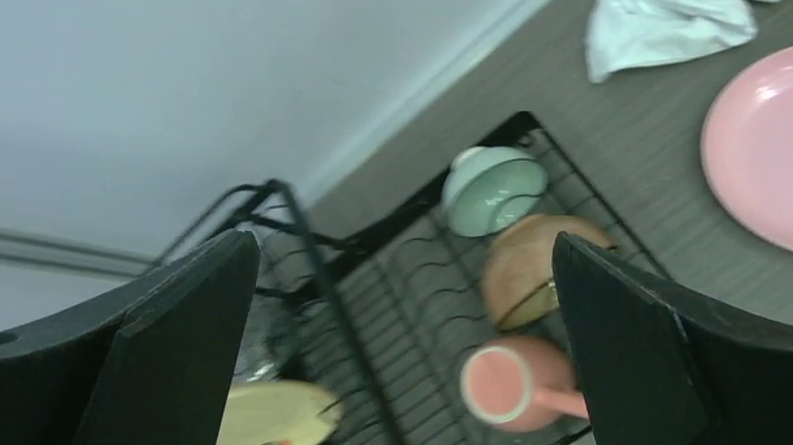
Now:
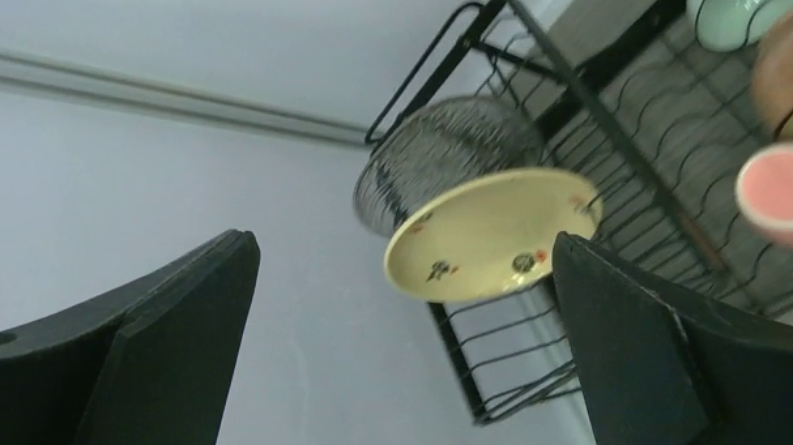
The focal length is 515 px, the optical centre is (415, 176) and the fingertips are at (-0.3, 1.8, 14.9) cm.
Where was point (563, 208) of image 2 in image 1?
[304, 405]
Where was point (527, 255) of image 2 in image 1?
[270, 444]
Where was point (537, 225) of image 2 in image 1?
[280, 419]
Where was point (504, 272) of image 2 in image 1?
out of view
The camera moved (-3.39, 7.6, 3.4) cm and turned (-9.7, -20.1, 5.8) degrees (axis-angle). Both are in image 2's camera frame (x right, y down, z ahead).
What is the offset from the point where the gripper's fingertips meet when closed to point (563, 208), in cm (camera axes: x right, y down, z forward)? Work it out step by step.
Same point in image 1: (304, 405)
Lens distortion: small
Without the rotation = (304, 405) rotated by (9.7, 20.1, -5.8) degrees = (506, 306)
Parallax in y = 306 − 208 = 98 px
Pixels from centre = 306 − 176 = 130 px
Depth = (focal length × move down − pixels from centre × move ahead) ÷ parallax = (515 × 7.6 − 130 × 3.4) ÷ 98 = (3914 − 442) ÷ 98 = 3472 ÷ 98 = 35.4 cm
Right of the camera = (x − centre x) × depth ÷ focal length = (563 − 415) × 35.4 ÷ 515 = 10.2 cm
Down from the camera = (y − centre y) × depth ÷ focal length = (208 − 176) × 35.4 ÷ 515 = 2.2 cm
Offset = (right, down, depth) − fingertips = (10.2, 2.2, 35.4) − (-0.3, 1.8, 14.9) = (10.5, 0.4, 20.5) cm
Between the fingers? no
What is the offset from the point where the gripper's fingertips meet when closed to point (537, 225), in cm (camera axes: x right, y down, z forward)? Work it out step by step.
Same point in image 1: (280, 419)
Lens distortion: small
Without the rotation = (280, 419) rotated by (9.7, 20.1, -5.8) degrees = (485, 318)
Parallax in y = 318 − 225 = 93 px
Pixels from centre = 318 − 176 = 142 px
Depth = (focal length × move down − pixels from centre × move ahead) ÷ parallax = (515 × 7.6 − 142 × 3.4) ÷ 93 = (3914 − 482.8) ÷ 93 = 3431.2 ÷ 93 = 36.9 cm
Right of the camera = (x − centre x) × depth ÷ focal length = (537 − 415) × 36.9 ÷ 515 = 8.7 cm
Down from the camera = (y − centre y) × depth ÷ focal length = (225 − 176) × 36.9 ÷ 515 = 3.5 cm
Offset = (right, down, depth) − fingertips = (8.7, 3.5, 36.9) − (-0.3, 1.8, 14.9) = (9.0, 1.7, 22.0) cm
Between the fingers? no
